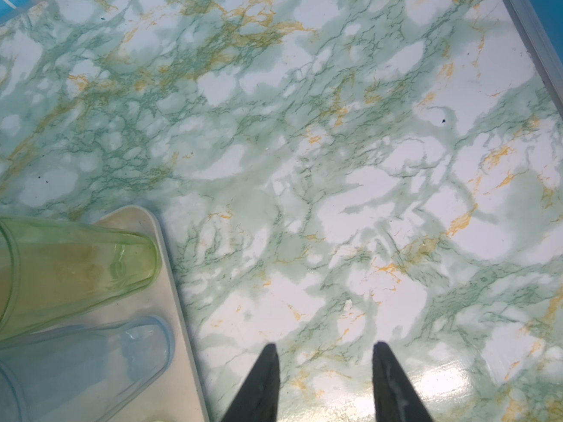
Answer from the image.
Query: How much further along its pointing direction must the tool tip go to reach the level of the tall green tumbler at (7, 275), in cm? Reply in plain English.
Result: The fingertips would draw level with the tall green tumbler at (7, 275) after a forward move of 7.1 cm.
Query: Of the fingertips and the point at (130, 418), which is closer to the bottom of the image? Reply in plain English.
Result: The point at (130, 418) is nearer the bottom of the image than the fingertips.
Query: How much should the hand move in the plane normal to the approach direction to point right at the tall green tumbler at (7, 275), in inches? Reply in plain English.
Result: The in-plane displacement from the gripper axis to the tall green tumbler at (7, 275) amounts to 7.4 in to the left and 1.2 in down.
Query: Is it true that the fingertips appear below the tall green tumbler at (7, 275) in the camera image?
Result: Yes.
